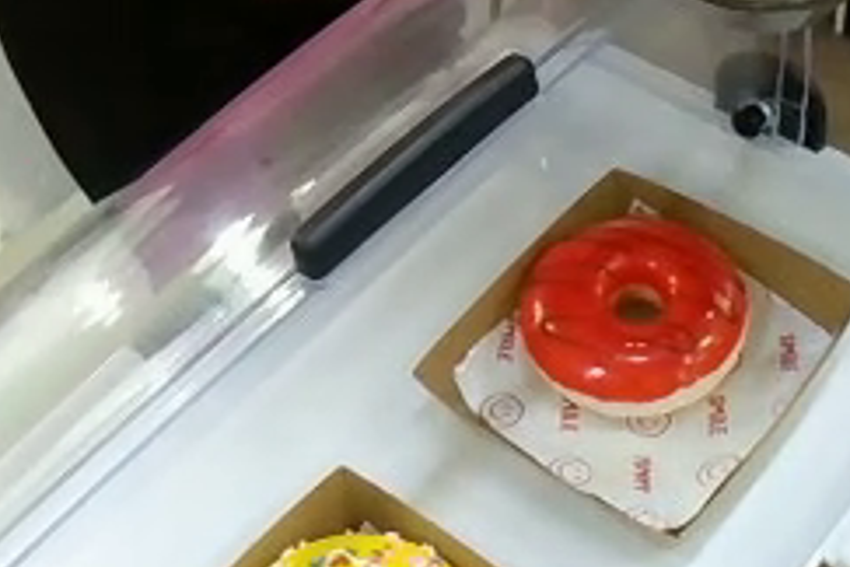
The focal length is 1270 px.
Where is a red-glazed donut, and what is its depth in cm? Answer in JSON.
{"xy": [631, 309], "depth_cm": 51.8}
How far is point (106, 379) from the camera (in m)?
0.325
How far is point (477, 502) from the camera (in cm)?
50.0
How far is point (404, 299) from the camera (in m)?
0.562
